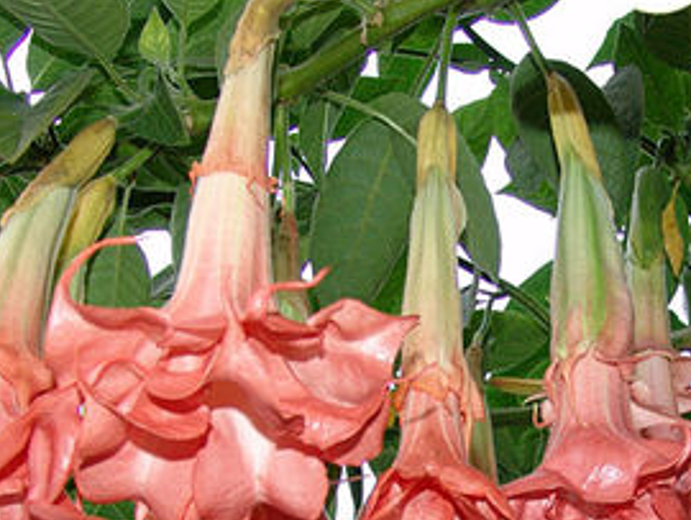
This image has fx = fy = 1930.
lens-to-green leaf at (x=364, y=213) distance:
110 centimeters
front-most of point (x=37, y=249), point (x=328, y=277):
point (x=37, y=249)
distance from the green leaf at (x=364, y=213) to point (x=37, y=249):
24 centimeters
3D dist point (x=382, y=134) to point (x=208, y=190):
26 centimeters
